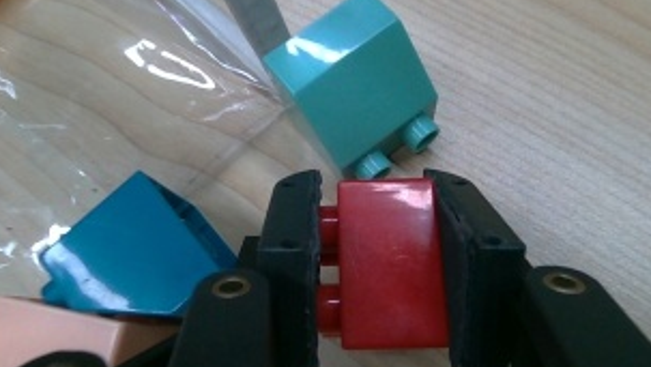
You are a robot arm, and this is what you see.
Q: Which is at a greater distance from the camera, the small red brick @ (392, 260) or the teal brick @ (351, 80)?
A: teal brick
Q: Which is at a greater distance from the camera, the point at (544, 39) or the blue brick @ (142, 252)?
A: point at (544, 39)
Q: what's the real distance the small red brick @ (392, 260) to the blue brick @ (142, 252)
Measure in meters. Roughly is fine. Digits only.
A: 0.05
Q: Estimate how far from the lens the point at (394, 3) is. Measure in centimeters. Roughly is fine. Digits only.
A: 15
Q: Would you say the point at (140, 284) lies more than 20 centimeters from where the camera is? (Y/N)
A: N
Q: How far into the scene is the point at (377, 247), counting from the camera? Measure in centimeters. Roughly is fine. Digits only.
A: 9
